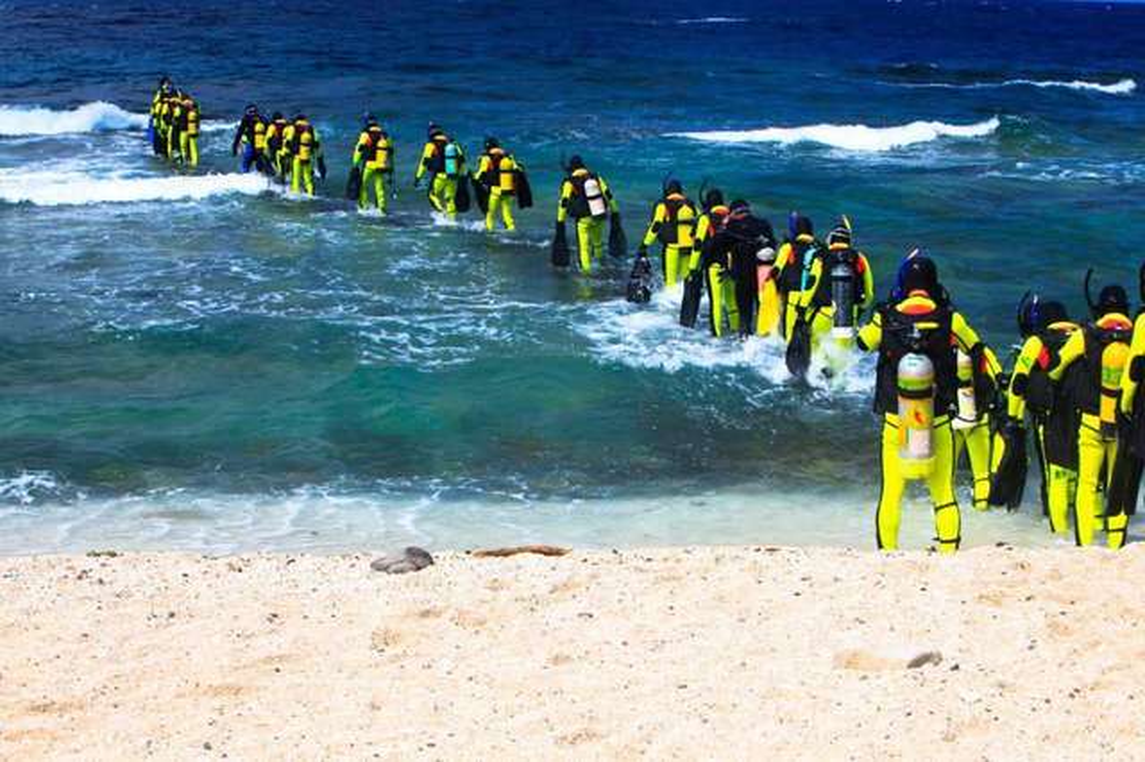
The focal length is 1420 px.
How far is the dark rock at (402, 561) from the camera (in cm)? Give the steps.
Edge pixels: (371, 565), (432, 556)
True size: about 35.8 cm
Apparent size = sqrt((432 - 371)^2 + (565 - 556)^2) = 62 px
Depth = focal length * true size / apparent size = 1420 * 35.8 / 62 = 819.9 cm
